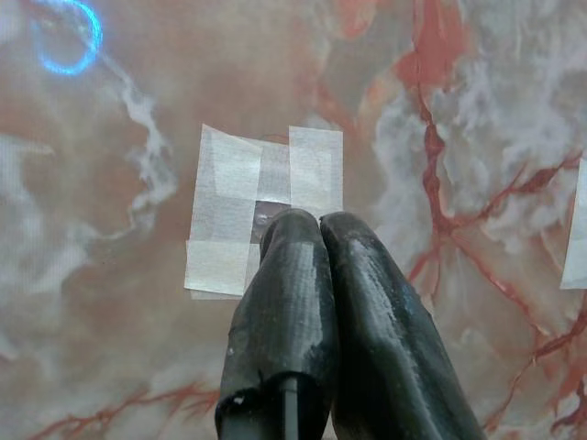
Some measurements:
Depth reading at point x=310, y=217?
9.1 cm
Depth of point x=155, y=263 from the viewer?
20.5 cm
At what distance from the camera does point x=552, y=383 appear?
31.1 cm
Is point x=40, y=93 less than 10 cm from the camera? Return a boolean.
false
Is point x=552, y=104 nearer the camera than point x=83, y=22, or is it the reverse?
point x=83, y=22
